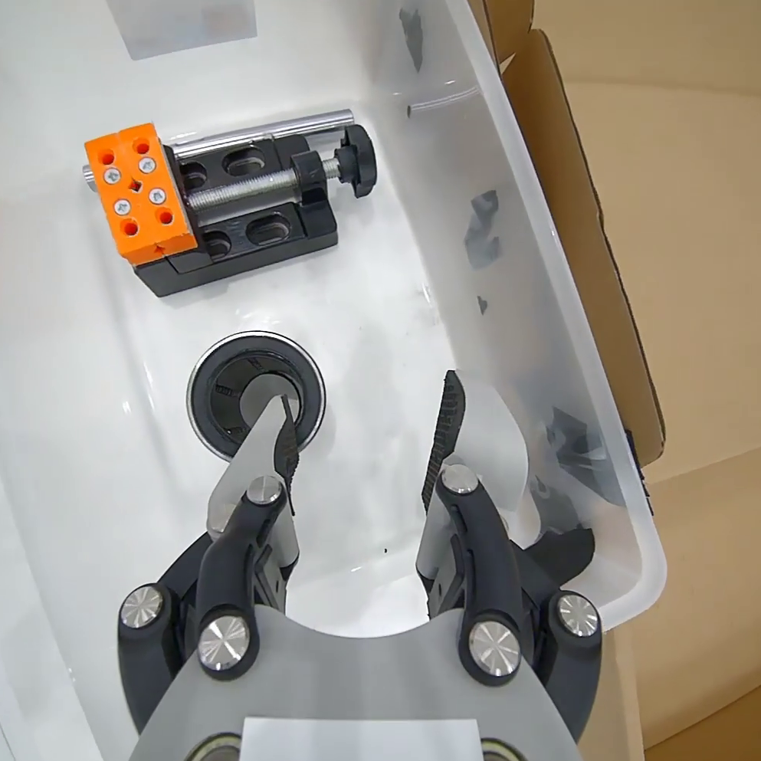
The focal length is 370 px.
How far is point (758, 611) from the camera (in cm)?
24.5
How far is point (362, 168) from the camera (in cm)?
19.3
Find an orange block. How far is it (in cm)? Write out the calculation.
Pixel: (135, 181)
Opposite edges: (116, 132), (161, 257)
Apparent span = √((161 − 116)² + (257 − 132)²) = 133 px
Real span ≈ 5.9 cm
Distance from the camera = focal length × real span / apparent span = 370 × 5.9 / 133 = 16.4 cm
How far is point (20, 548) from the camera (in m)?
0.19
